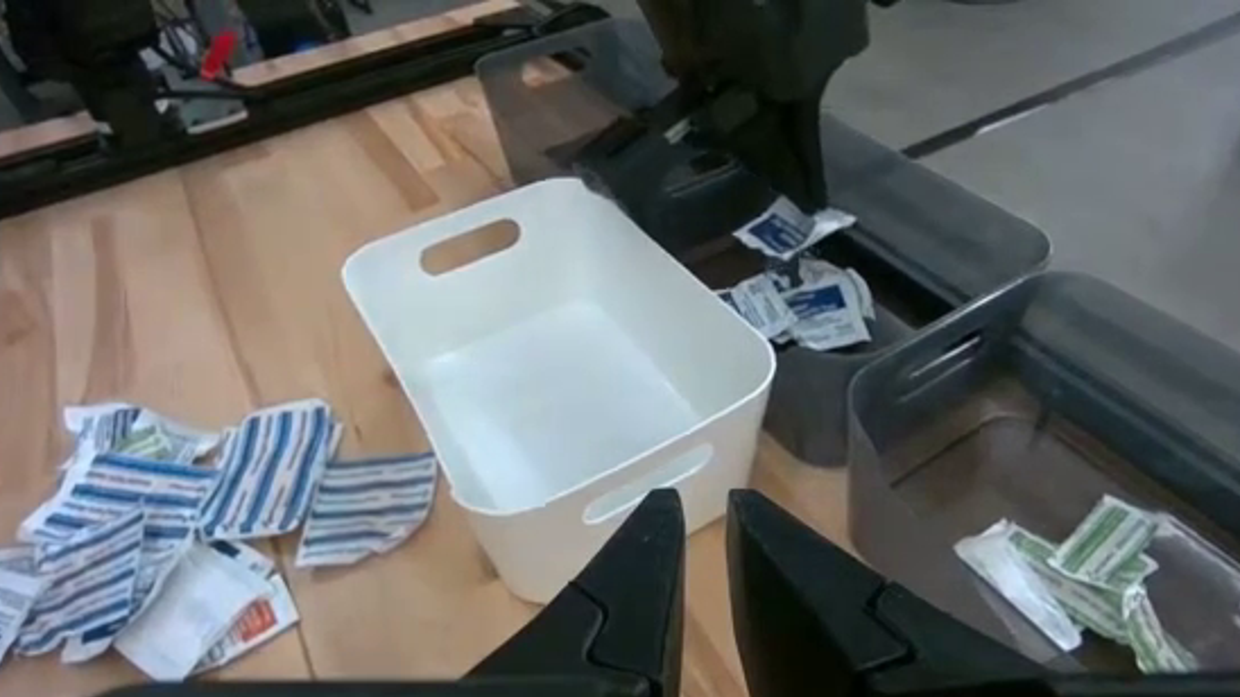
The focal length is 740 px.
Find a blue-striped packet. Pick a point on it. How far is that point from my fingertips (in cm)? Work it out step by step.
Where the fingertips would meet: at (720, 530), depth ≈ 10.9 cm
Blue-striped packet: at (374, 489), depth ≈ 36.0 cm
Forward = object depth - fingertip depth = 36.0 - 10.9 = 25.1 cm
Right of the fingertips ≈ -14.6 cm
Down from the fingertips ≈ 2.3 cm
Total distance = √(forward² + right² + down²) = √(25.1² + (-14.6)² + 2.3²) = 29.1 cm
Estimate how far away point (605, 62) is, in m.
0.588
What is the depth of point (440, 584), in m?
0.322
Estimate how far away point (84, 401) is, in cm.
42.3
